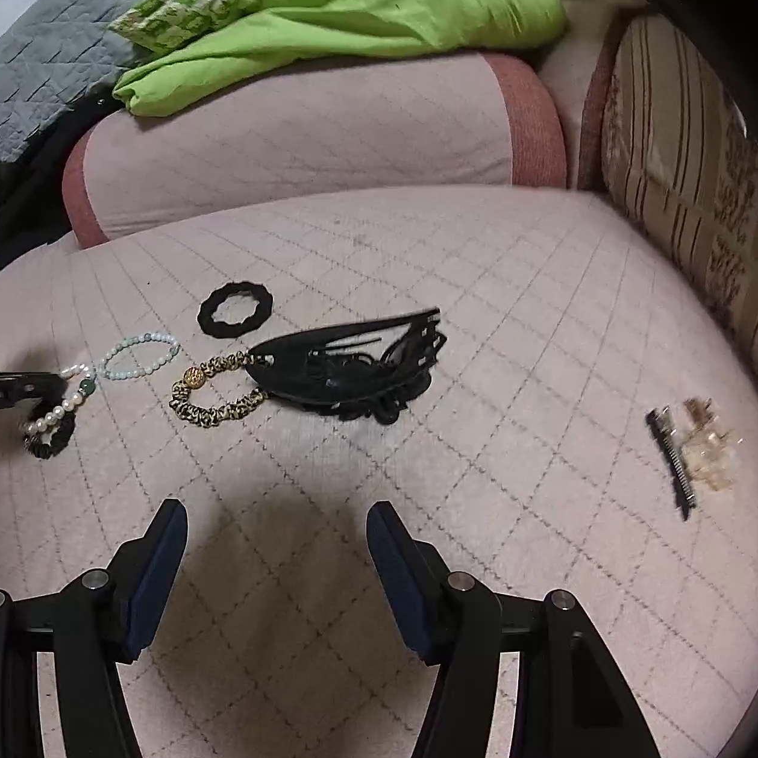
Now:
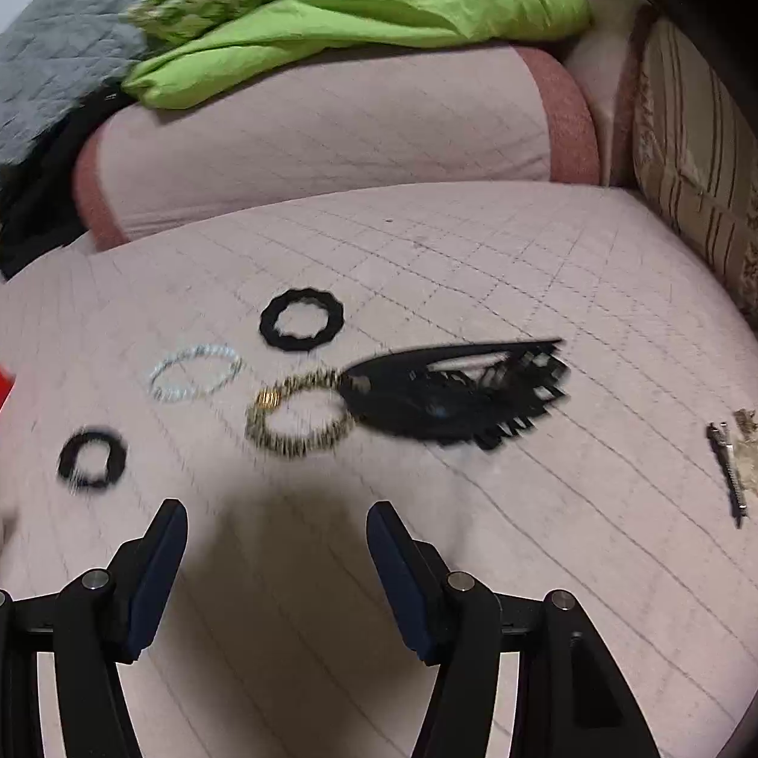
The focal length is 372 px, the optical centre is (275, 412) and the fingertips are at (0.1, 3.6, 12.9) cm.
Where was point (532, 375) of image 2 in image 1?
[421, 348]
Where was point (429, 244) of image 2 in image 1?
[369, 241]
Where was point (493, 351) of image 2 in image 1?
[385, 327]
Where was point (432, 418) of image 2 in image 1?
[326, 391]
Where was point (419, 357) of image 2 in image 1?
[319, 336]
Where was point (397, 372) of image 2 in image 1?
[300, 350]
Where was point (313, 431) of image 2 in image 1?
[227, 404]
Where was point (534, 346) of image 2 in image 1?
[418, 319]
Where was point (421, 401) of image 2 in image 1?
[320, 376]
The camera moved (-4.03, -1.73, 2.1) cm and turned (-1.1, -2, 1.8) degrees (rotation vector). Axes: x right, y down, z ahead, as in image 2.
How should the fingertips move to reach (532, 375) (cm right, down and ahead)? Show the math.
Match in image 1: (421, 348)
Lens distortion: too large to triangulate
Depth by eye ≈ 12.5 cm
Right of the camera ≈ 10.5 cm
Down from the camera ≈ -1.5 cm
Offset = (right, down, depth) - fingertips = (10.5, -1.5, 12.5) - (0.1, 3.6, 12.9) = (10.4, -5.1, -0.4) cm
Would the fingertips close on that exact spot? no
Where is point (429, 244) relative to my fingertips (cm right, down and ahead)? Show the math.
Match in image 1: (369, 241)
Lens distortion: too large to triangulate
Depth by eye ≈ 26.1 cm
Right of the camera ≈ 12.5 cm
Down from the camera ≈ -13.6 cm
Offset = (right, down, depth) - fingertips = (12.5, -13.6, 26.1) - (0.1, 3.6, 12.9) = (12.4, -17.2, 13.2) cm
Would the fingertips close on that exact spot? no
